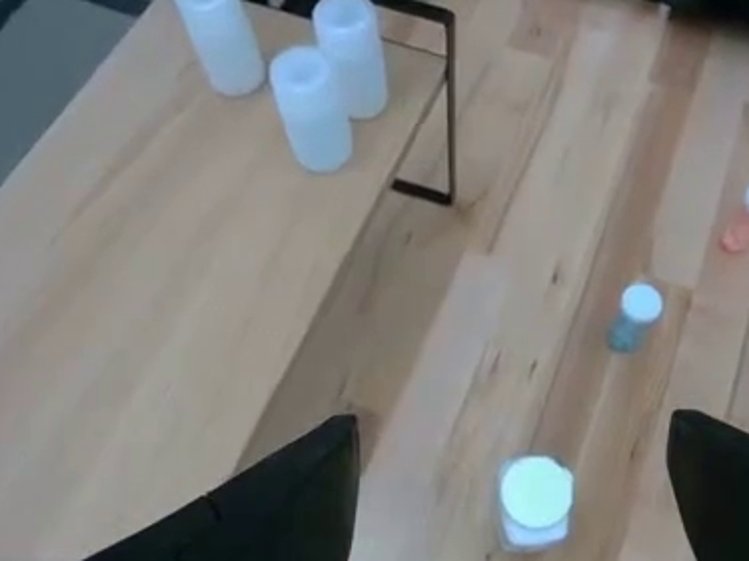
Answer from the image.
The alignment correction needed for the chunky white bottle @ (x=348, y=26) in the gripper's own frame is 6.5 cm to the left and 8.9 cm up.
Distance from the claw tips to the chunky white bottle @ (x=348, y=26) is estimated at 29.0 cm.
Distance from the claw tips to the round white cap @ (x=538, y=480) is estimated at 25.5 cm.
